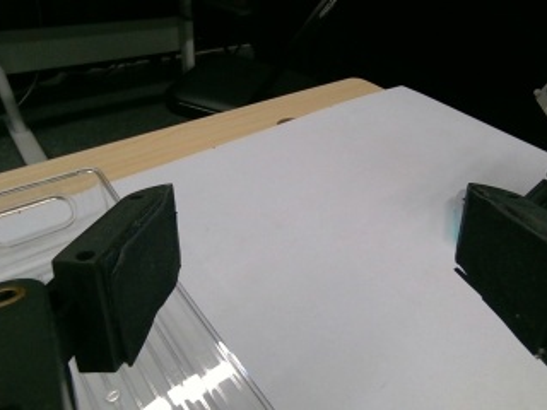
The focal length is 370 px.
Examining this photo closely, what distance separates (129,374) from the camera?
0.774ft

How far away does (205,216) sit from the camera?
0.352 meters

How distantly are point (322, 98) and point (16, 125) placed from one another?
1.372 meters

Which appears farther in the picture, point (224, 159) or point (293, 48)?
point (293, 48)

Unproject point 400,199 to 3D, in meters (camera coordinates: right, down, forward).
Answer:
(0.140, -0.006, 0.398)

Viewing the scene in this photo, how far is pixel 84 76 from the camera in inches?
79.57

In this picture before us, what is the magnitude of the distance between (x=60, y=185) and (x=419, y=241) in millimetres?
304

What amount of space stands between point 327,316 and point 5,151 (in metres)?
1.609

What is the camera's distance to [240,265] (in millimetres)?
311

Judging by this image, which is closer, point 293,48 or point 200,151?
point 200,151

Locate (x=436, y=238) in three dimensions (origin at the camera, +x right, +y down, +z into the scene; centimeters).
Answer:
(16.1, 3.3, 35.6)

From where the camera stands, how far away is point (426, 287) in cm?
30.9

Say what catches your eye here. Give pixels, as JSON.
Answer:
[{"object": "clear tray", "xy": [26, 224]}]

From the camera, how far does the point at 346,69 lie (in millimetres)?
1339

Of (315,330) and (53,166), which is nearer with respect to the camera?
(315,330)

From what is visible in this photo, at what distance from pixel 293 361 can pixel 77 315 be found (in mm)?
207

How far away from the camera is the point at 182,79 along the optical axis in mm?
1070

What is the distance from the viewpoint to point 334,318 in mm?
279
